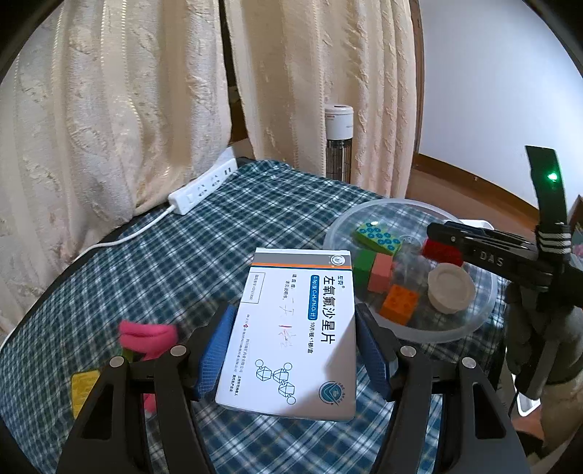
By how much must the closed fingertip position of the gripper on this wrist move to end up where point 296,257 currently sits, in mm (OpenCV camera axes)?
(2, -28, 11)

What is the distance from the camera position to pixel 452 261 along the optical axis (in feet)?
0.80

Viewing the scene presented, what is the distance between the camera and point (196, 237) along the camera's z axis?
34.5 cm

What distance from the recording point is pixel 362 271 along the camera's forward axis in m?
0.23

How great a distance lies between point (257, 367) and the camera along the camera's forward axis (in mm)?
93

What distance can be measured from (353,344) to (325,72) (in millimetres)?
875

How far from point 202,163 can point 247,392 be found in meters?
0.41

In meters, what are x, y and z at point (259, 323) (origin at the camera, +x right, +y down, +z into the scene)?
(-0.017, 0.039, 0.110)

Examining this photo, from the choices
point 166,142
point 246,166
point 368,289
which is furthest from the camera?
point 246,166

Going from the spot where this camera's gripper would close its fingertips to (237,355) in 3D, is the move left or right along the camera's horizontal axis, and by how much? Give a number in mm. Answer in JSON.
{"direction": "left", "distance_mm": 26}

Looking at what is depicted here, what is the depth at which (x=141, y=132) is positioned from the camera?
32.9 centimetres

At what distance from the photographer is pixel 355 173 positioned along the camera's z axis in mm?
915

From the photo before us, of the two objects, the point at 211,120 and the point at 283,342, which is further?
the point at 211,120

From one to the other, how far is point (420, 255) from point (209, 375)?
0.941ft

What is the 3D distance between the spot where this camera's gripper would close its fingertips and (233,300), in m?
0.14

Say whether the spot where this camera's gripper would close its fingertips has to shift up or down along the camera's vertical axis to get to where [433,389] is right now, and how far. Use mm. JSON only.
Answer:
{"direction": "down", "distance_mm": 19}

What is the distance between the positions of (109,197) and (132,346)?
0.30 m

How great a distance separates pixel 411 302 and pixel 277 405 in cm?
17.4

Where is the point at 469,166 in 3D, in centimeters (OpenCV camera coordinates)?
(194.1, -88.3, 177.5)

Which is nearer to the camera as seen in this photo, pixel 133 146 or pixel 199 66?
pixel 199 66

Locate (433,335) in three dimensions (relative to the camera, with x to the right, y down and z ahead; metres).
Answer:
(0.122, 0.076, 0.156)

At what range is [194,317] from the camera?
234mm

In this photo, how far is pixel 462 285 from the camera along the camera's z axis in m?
0.20

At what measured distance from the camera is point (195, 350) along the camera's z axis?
2.98 inches

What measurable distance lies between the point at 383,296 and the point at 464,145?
2.53 m

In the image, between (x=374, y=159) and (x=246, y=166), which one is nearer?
(x=246, y=166)

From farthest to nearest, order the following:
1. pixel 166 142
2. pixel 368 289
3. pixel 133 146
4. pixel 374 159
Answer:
pixel 374 159 > pixel 166 142 > pixel 133 146 > pixel 368 289
